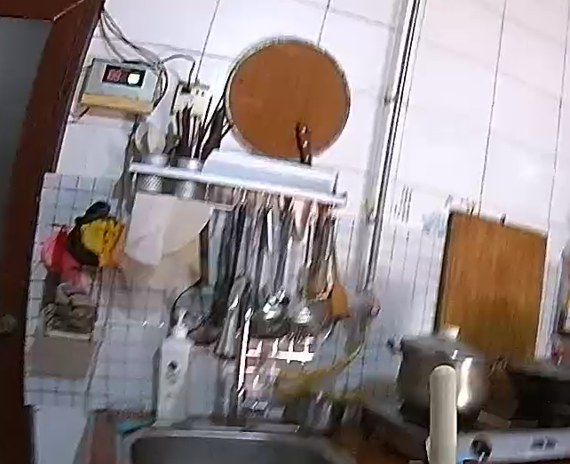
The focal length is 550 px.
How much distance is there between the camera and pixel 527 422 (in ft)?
4.280

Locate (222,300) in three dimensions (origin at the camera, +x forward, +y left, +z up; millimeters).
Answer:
(1429, 165, -171)

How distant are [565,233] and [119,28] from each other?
1696 mm

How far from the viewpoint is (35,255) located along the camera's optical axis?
135.7 cm

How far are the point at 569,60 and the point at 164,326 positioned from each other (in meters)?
1.789

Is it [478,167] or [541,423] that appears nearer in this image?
[541,423]

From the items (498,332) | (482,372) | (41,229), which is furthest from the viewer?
(498,332)

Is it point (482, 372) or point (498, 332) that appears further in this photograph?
point (498, 332)

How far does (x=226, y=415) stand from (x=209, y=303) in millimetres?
302

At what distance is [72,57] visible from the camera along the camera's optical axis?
1.406 metres

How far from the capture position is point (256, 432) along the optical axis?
1336mm

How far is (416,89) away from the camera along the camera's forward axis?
1.707 meters

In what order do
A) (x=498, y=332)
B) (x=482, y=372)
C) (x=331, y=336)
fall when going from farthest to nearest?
(x=498, y=332) > (x=331, y=336) > (x=482, y=372)

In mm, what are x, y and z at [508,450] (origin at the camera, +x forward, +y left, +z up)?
(1149, -520, -514)

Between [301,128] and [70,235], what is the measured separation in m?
0.706

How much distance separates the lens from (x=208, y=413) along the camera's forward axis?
1428mm

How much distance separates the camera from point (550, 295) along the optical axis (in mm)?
1838

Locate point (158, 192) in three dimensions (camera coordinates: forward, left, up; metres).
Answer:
(1.359, 0.320, 0.106)

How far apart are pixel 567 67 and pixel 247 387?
66.86 inches

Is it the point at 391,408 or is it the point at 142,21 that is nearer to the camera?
the point at 391,408

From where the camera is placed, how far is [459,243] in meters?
1.709

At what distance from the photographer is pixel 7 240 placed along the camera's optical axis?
1.342 meters

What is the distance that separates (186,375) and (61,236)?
1.596 ft
